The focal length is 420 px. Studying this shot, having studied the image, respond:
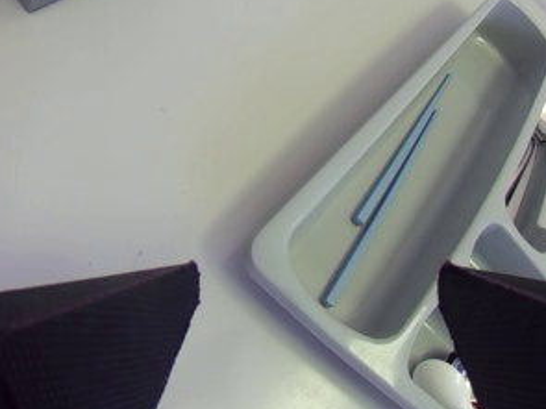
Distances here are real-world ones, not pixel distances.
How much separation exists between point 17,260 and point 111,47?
0.438 feet

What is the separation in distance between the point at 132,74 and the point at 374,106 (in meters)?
0.163

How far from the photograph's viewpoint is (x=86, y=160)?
0.203 meters

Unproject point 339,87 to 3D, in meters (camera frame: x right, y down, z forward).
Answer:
(0.045, -0.079, 0.277)

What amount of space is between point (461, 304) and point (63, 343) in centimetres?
8.1

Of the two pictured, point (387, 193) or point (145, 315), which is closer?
point (145, 315)

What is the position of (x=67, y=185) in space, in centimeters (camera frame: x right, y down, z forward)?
(-10.4, -0.7, 19.5)

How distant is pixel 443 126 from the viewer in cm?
30.0

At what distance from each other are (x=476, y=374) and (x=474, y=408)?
165mm

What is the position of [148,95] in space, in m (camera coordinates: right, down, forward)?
(-0.072, -0.060, 0.227)

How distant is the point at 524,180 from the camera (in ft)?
1.000

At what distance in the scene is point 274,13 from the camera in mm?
281

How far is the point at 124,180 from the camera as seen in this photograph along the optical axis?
0.207 metres

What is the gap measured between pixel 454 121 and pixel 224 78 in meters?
0.184

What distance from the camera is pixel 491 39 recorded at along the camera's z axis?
0.357 meters

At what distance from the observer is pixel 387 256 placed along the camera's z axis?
0.243m

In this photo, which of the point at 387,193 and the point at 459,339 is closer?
the point at 459,339

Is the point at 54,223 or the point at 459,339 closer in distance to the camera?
the point at 459,339

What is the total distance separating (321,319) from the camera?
7.21 inches

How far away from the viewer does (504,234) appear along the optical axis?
8.89 inches

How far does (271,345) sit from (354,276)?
0.061 m

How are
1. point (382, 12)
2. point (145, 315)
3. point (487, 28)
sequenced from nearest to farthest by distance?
1. point (145, 315)
2. point (382, 12)
3. point (487, 28)

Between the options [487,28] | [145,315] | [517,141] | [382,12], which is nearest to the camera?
[145,315]
